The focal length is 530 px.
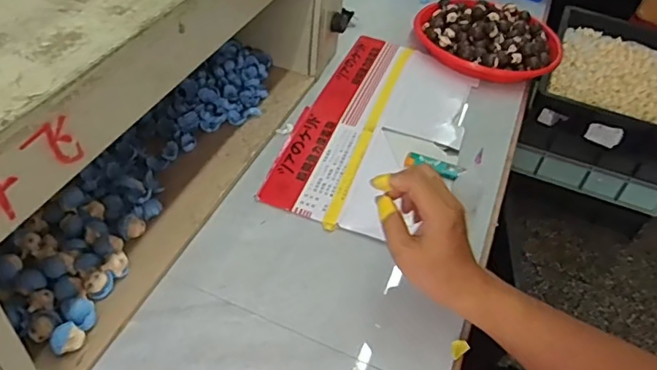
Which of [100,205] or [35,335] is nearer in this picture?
[35,335]

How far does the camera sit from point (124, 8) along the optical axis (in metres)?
0.410

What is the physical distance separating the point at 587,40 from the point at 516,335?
138.4cm

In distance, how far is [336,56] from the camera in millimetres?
862

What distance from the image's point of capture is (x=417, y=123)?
0.774 metres

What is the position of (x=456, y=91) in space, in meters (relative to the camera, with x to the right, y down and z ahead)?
(0.207, -0.153, 0.856)

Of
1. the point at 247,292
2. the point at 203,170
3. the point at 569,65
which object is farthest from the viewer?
the point at 569,65

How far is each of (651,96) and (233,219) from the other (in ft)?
4.262

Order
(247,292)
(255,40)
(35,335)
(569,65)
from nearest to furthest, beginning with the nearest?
(35,335), (247,292), (255,40), (569,65)

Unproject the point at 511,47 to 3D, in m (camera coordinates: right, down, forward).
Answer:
(0.297, -0.223, 0.857)

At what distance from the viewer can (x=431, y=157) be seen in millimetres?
711

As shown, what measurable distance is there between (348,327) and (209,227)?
192 millimetres

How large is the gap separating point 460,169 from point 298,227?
225mm

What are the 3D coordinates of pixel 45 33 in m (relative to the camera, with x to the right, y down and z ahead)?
(-0.203, -0.109, 0.375)

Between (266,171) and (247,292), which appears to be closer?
(247,292)

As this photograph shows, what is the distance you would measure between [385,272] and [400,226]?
0.098 m

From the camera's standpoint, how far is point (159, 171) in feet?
2.137

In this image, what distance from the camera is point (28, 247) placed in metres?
0.521

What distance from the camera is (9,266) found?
0.506 m

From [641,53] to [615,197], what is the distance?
17.22 inches

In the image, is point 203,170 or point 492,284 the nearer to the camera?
point 492,284

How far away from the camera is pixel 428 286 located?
1.646 ft

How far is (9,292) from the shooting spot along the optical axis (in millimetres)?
507
